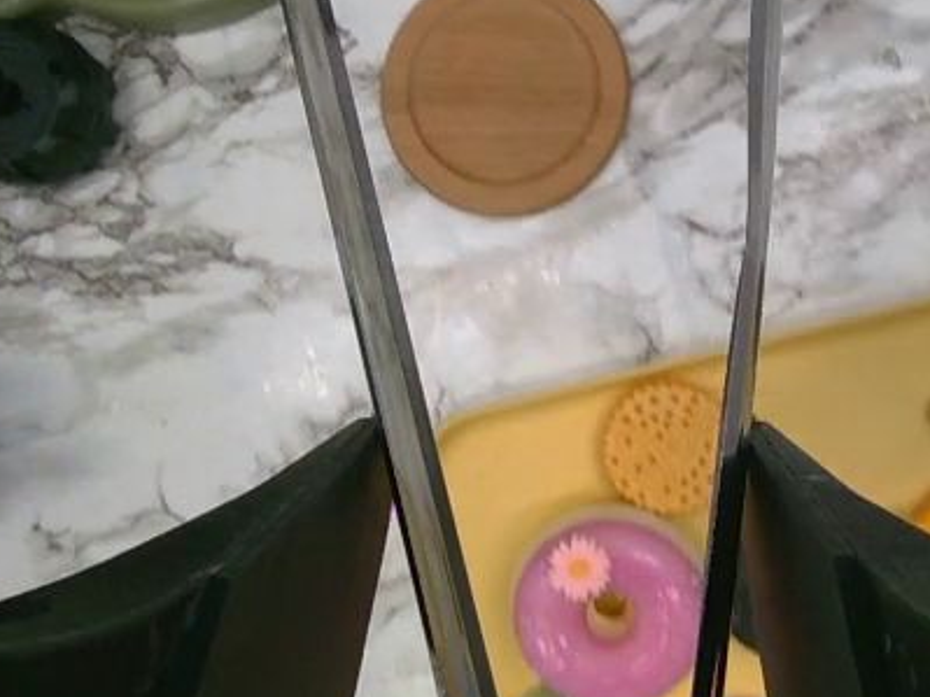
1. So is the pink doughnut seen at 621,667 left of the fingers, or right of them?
right
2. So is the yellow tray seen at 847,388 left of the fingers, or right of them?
right
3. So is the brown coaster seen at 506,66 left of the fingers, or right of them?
left
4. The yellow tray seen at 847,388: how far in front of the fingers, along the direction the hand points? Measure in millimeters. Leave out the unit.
110
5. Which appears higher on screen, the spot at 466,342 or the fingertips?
the spot at 466,342
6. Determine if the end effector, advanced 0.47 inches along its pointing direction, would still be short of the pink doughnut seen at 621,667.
yes
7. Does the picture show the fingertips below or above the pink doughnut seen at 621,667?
above
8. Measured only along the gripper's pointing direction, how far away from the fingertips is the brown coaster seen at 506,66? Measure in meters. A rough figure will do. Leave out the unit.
0.20
